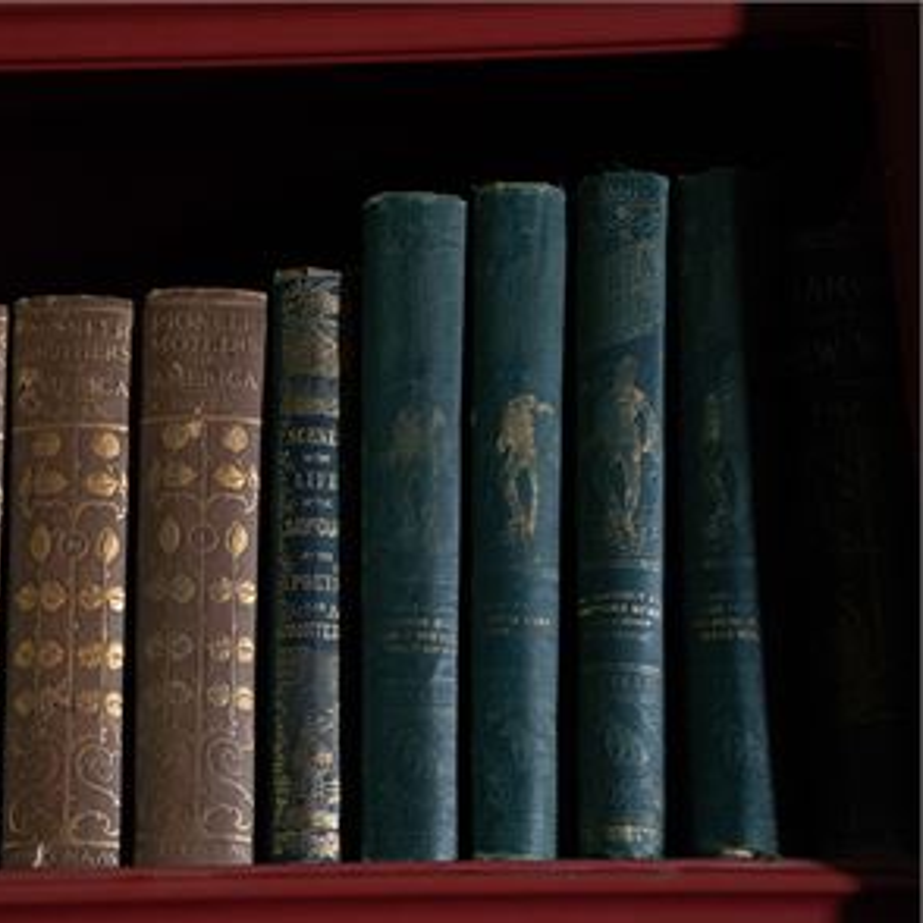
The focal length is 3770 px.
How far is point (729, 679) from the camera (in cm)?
140.1
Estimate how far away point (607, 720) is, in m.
1.402
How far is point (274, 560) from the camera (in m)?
1.432
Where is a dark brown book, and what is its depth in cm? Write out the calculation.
Position in the image: (199, 572)
Opposite edges: (193, 861), (205, 290)
Apparent size = sqrt((205 - 193)^2 + (861 - 290)^2) = 571 px
Physical size: about 21.5 cm
Depth = focal length * physical size / apparent size = 3770 * 21.5 / 571 = 142.0 cm
